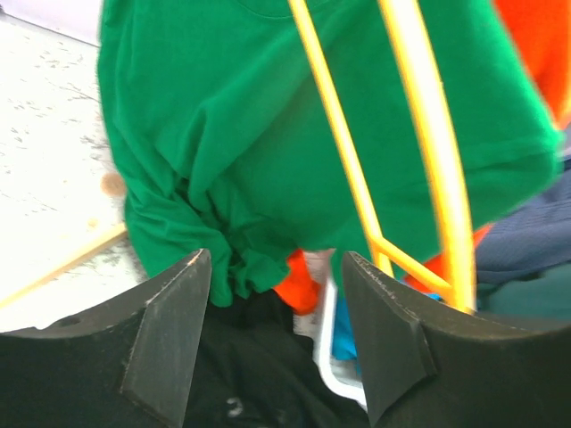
<question>Which direction, right or left, would a robot push the orange cloth near x=538, y=24 to get it to the black cloth near x=256, y=379?</question>
<answer>Left.</answer>
<question>When the black cloth near x=256, y=379 is the comparison point, does the orange cloth near x=538, y=24 sit closer to the camera or farther from it?</question>
<answer>Closer.</answer>
<question>To drag the orange cloth near x=538, y=24 across to the black cloth near x=256, y=379, does it go up or down in the image?</question>
<answer>Down.</answer>
